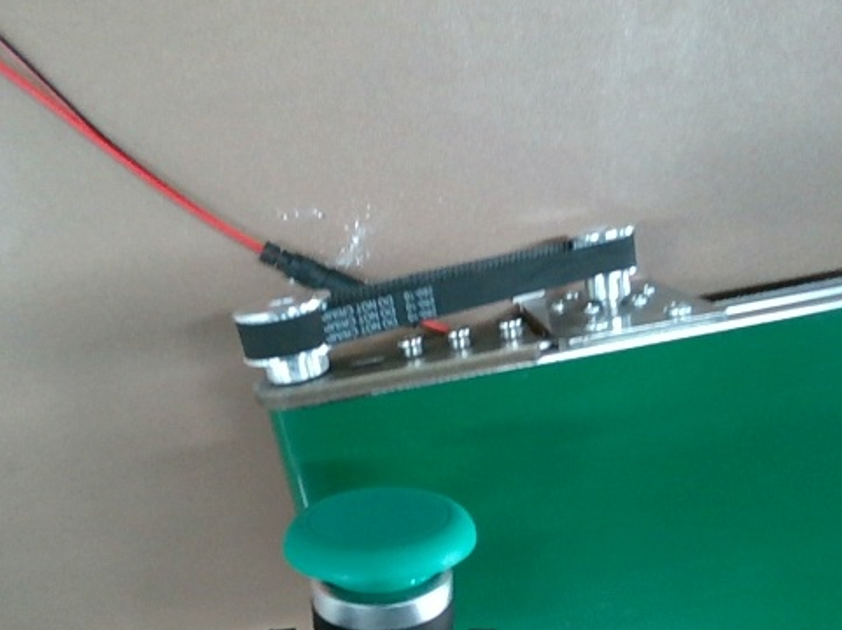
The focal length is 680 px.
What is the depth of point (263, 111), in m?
0.224
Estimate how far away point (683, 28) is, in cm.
22.3
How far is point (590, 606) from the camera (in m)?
0.217
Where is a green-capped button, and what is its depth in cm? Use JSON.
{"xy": [382, 539], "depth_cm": 13.1}
